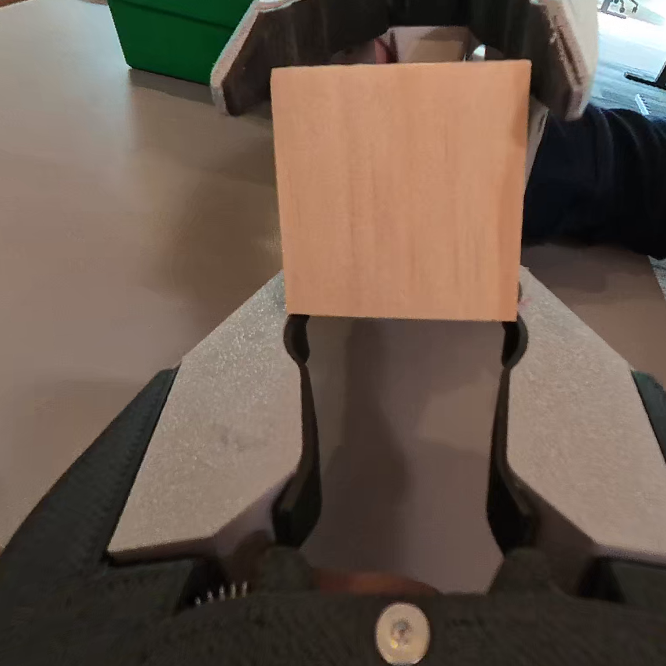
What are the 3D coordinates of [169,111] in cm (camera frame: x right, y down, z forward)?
(-11.9, -16.9, 36.8)

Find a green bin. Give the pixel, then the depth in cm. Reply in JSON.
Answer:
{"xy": [164, 11], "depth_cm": 36.3}

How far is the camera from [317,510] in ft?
0.27

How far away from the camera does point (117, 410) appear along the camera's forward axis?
200mm

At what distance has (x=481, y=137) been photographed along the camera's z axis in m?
0.09

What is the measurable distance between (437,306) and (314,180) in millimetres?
36

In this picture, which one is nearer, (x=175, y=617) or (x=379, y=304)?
(x=175, y=617)

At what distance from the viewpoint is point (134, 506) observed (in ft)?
0.24

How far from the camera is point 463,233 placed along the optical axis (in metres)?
0.09

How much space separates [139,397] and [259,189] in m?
0.24

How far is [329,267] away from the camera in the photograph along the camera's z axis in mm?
101

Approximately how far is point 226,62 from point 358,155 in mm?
29

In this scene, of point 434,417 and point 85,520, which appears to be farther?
point 434,417

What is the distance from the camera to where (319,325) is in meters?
0.24

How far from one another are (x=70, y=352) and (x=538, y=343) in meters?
0.19

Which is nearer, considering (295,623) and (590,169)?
(295,623)

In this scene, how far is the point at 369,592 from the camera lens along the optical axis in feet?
0.54

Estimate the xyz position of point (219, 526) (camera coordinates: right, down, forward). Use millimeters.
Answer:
(-15, 26, 69)
